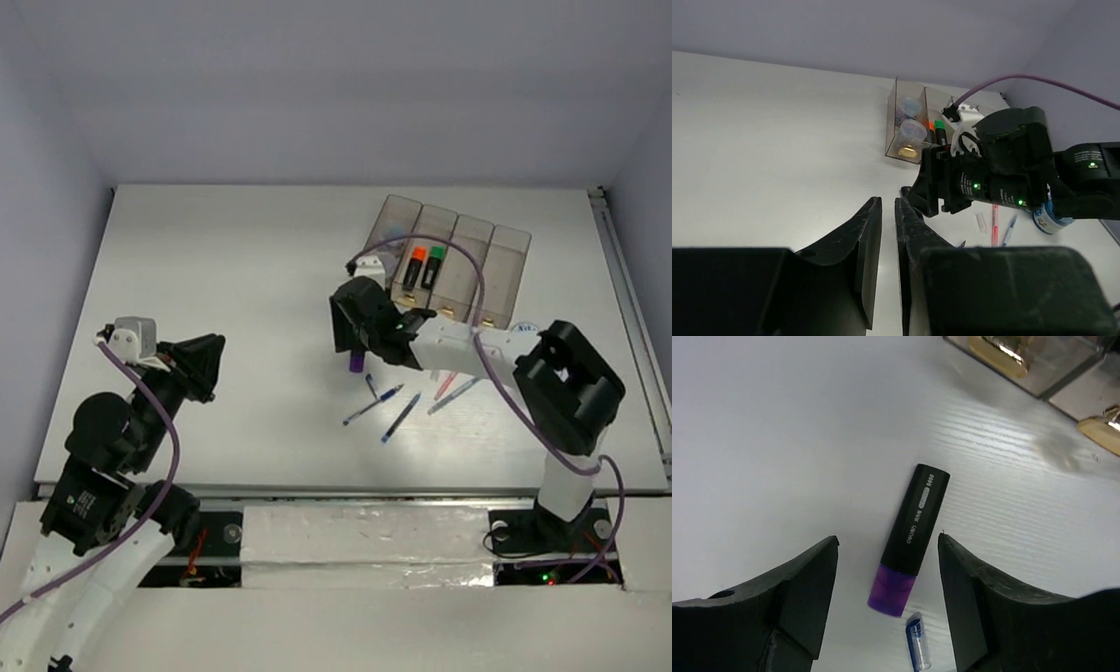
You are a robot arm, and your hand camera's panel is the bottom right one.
I'm about to grab the purple cap at x=892, y=590. How wide is it (meters)?
Something like 0.025 metres.
How far from the camera would you say the purple cap at x=892, y=590 is (meters)?
Depth: 0.185 metres.
